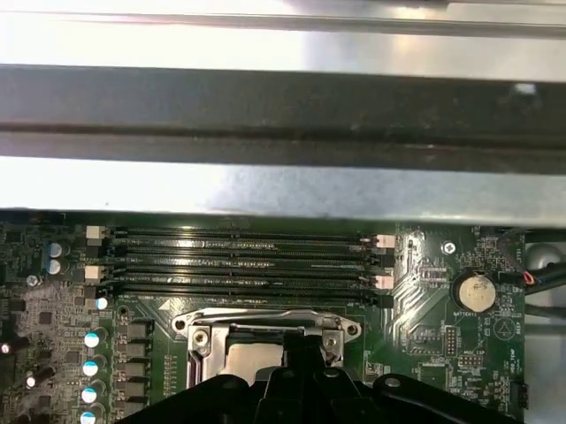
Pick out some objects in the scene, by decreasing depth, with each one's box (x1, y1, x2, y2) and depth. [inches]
1. black cable: [525, 304, 566, 319]; 8.2 in
2. black cable: [525, 276, 566, 295]; 8.0 in
3. black cable: [529, 262, 566, 284]; 8.0 in
4. green computer motherboard: [0, 214, 525, 423]; 7.4 in
5. silver metal bar: [0, 156, 566, 227]; 1.8 in

